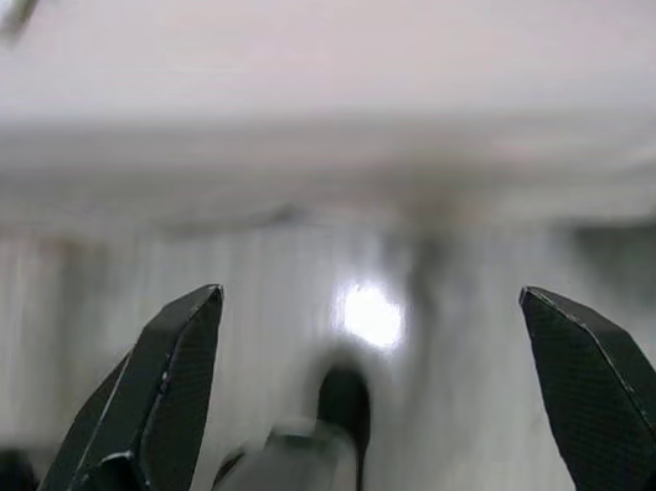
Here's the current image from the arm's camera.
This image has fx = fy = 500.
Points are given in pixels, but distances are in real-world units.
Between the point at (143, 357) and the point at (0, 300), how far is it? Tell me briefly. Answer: That's roughly 74.2 cm.
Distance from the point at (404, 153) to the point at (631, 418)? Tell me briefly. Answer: About 17.6 cm, straight-line.
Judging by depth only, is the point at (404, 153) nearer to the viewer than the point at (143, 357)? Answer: No
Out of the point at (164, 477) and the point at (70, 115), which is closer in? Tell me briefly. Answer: Looks like the point at (164, 477).
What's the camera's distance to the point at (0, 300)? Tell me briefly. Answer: The depth is 69.1 cm.
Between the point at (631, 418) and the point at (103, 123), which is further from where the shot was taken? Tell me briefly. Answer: That's the point at (103, 123).
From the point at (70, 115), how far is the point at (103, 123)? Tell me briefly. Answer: My estimate is 1.9 cm.
